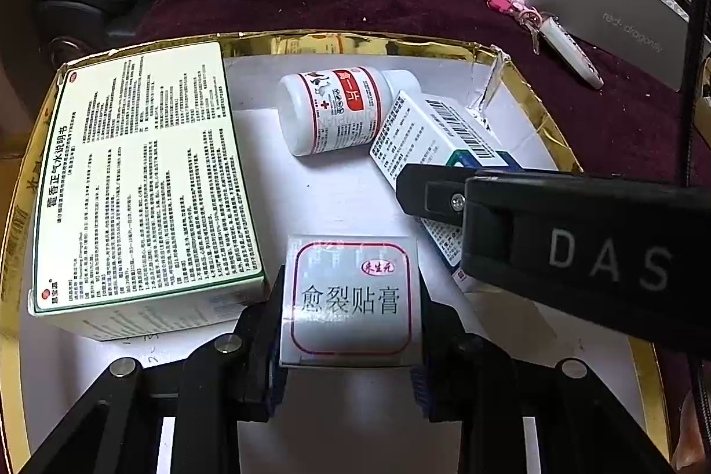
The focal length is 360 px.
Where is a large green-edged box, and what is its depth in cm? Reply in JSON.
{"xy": [141, 172], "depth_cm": 9.3}
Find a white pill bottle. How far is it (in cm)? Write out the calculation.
Location: (338, 108)
Edge pixels: (344, 68), (355, 147)
Size in the image = sqrt((355 - 344)**2 + (147 - 68)**2) = 80 px
Actual size ~ 3.3 cm
Distance from the camera = focal length * actual size / size in the image = 360 * 3.3 / 80 = 14.8 cm
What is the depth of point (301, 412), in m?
0.104
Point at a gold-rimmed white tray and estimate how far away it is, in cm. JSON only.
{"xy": [547, 120], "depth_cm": 15.5}
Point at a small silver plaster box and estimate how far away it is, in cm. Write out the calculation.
Location: (351, 299)
Edge pixels: (284, 300), (420, 302)
Size in the image = sqrt((420 - 284)**2 + (302 - 300)**2) = 136 px
Actual size ~ 3.0 cm
Distance from the camera = focal length * actual size / size in the image = 360 * 3.0 / 136 = 7.9 cm
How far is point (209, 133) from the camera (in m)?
0.105
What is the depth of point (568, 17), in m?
0.277
